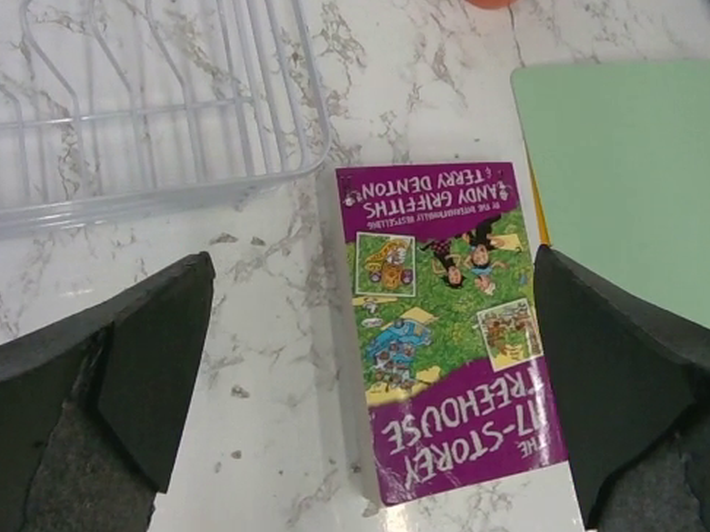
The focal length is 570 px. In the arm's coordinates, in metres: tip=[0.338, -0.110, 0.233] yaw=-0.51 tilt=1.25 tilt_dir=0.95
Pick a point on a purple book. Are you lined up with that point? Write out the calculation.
Purple book: pixel (439, 257)
Going straight down, the gripper lands at: (271, 344)
Error right in the picture ≈ 0.100 m
Error up in the picture ≈ 0.053 m
Picture right, in the arm's axes = (cos(yaw), sin(yaw)) = (cos(-0.51), sin(-0.51)) = (0.873, -0.488)
Picture up, in the arm's axes = (-sin(yaw), cos(yaw)) = (0.488, 0.873)
Move = error right × picture right + error up × picture up = 0.100 × (0.873, -0.488) + 0.053 × (0.488, 0.873) = (0.113, -0.003) m
New position = tip + move = (0.338, -0.110) + (0.113, -0.003) = (0.451, -0.113) m
Distance to move = √(0.113² + (-0.003)²) = 0.113 m
Lined up (within 0.02 m)? 0.113 ≥ 0.02, so no
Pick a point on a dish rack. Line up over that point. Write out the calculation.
Dish rack: pixel (108, 60)
Going straight down, the gripper lands at: (271, 344)
Error right in the picture ≈ -0.114 m
Error up in the picture ≈ 0.173 m
Picture right, in the arm's axes = (cos(yaw), sin(yaw)) = (cos(-0.51), sin(-0.51)) = (0.873, -0.488)
Picture up, in the arm's axes = (-sin(yaw), cos(yaw)) = (0.488, 0.873)
Move = error right × picture right + error up × picture up = -0.114 × (0.873, -0.488) + 0.173 × (0.488, 0.873) = (-0.015, 0.207) m
New position = tip + move = (0.338, -0.110) + (-0.015, 0.207) = (0.323, 0.097) m
Distance to move = √((-0.015)² + 0.207²) = 0.208 m
Lined up before moving (within 0.02 m)? 0.208 ≥ 0.02, so no
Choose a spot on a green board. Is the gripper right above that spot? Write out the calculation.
Green board: pixel (653, 179)
Going straight down, the gripper lands at: (271, 344)
Error right in the picture ≈ 0.290 m
Error up in the picture ≈ 0.130 m
Picture right, in the arm's axes = (cos(yaw), sin(yaw)) = (cos(-0.51), sin(-0.51)) = (0.873, -0.488)
Picture up, in the arm's axes = (-sin(yaw), cos(yaw)) = (0.488, 0.873)
Move = error right × picture right + error up × picture up = 0.290 × (0.873, -0.488) + 0.130 × (0.488, 0.873) = (0.317, -0.028) m
New position = tip + move = (0.338, -0.110) + (0.317, -0.028) = (0.655, -0.138) m
Distance to move = √(0.317² + (-0.028)²) = 0.318 m
Lined up (within 0.02 m)? 0.318 ≥ 0.02, so no
